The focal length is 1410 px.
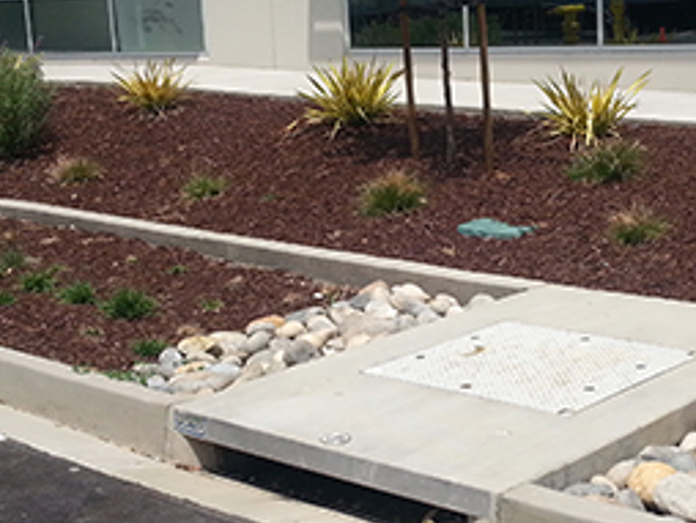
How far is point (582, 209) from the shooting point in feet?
32.2

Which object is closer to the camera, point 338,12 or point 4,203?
point 4,203

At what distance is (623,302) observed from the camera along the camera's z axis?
7.92m

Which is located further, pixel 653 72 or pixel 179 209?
pixel 653 72

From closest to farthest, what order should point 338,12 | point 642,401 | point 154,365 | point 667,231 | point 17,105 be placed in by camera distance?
point 642,401
point 154,365
point 667,231
point 17,105
point 338,12

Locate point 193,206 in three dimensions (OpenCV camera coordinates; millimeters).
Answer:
(-1225, -435, 11276)

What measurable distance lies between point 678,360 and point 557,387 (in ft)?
2.36

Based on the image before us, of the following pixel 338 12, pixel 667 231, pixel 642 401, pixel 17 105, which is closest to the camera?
pixel 642 401

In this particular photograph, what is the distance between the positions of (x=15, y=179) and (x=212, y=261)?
3.82m

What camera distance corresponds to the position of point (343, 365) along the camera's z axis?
7024 mm

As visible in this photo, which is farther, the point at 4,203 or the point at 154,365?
the point at 4,203

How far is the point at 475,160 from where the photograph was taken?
37.2 feet

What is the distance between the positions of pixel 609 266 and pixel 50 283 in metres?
3.59

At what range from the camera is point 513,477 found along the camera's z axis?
17.4 feet

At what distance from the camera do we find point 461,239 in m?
9.54

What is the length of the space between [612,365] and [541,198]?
3618 millimetres

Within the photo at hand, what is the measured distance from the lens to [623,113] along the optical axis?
450 inches

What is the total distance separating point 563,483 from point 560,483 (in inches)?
0.7

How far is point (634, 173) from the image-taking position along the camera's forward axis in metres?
10.2

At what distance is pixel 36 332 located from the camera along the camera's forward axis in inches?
321

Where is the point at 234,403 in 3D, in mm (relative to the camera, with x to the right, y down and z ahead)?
(-517, 651, 6457)

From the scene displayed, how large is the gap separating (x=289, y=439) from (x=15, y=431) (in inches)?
64.3

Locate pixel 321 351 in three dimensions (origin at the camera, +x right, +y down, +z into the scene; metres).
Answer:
(-0.14, 0.50, 7.74)
